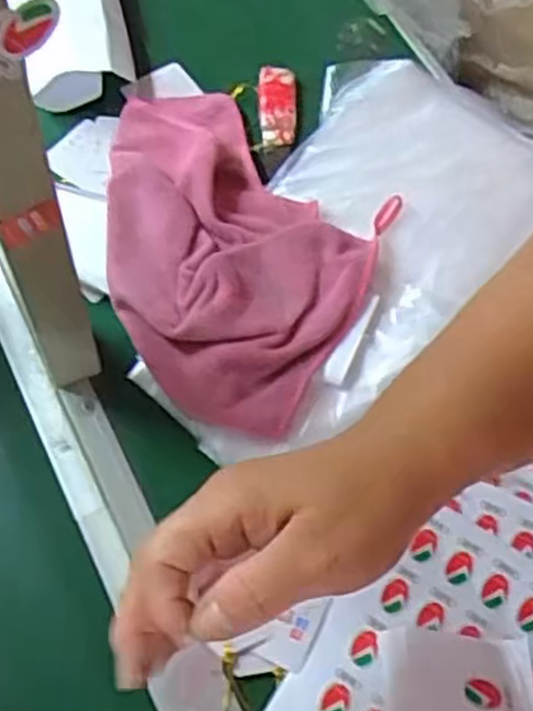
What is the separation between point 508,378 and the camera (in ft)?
1.093

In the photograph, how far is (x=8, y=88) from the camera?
10.95 inches

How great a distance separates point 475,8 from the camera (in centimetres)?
64.0

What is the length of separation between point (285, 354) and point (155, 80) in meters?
0.256

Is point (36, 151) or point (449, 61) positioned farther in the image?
point (449, 61)

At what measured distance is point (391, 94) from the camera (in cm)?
60.7

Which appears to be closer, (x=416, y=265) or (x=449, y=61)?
(x=416, y=265)

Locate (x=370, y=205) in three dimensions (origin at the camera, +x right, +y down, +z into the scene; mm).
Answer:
(69, -100, 564)

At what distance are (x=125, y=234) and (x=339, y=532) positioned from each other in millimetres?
292

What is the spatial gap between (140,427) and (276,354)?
92 millimetres

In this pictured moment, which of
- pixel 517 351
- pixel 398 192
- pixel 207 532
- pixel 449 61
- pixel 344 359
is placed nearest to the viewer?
pixel 207 532

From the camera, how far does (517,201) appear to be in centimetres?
57.4

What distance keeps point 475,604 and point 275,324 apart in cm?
19.2

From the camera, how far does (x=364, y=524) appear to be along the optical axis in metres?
0.301

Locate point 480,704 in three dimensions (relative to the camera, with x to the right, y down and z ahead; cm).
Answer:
(10.3, 16.9, 40.9)

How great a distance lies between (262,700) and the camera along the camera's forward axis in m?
0.427

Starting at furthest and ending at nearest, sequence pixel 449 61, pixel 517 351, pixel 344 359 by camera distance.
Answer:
pixel 449 61
pixel 344 359
pixel 517 351

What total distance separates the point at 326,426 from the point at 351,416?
0.060ft

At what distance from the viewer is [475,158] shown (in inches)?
23.09

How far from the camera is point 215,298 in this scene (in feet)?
1.618

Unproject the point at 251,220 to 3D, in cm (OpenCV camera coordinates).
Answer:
(-1.0, -8.8, 54.4)

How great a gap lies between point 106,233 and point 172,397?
0.118m

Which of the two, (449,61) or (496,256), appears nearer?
(496,256)
